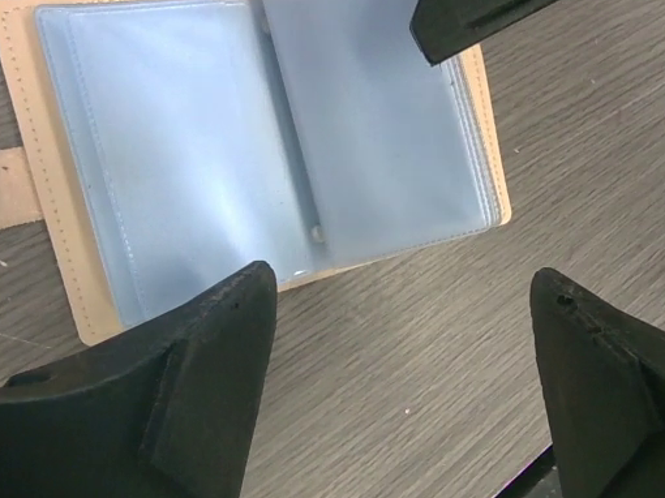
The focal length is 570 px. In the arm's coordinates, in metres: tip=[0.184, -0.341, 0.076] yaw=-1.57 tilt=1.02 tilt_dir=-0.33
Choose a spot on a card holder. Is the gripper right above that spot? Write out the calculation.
Card holder: pixel (184, 142)
Going straight down, the gripper lands at: (331, 271)
Offset right in the picture ≈ -0.049 m
Offset up in the picture ≈ 0.040 m
Picture right, in the arm's axes = (cos(yaw), sin(yaw)) = (cos(-1.57), sin(-1.57)) = (0.001, -1.000)
Picture up, in the arm's axes = (-sin(yaw), cos(yaw)) = (1.000, 0.001)
Move = offset right * picture right + offset up * picture up = -0.049 * (0.001, -1.000) + 0.040 * (1.000, 0.001) = (0.040, 0.049) m
Goal = tip + move = (0.184, -0.341) + (0.040, 0.049) = (0.224, -0.292) m
Length of the move = sqrt(0.040^2 + 0.049^2) = 0.063 m
Lined up (within 0.02 m)? 0.063 >= 0.02, so no
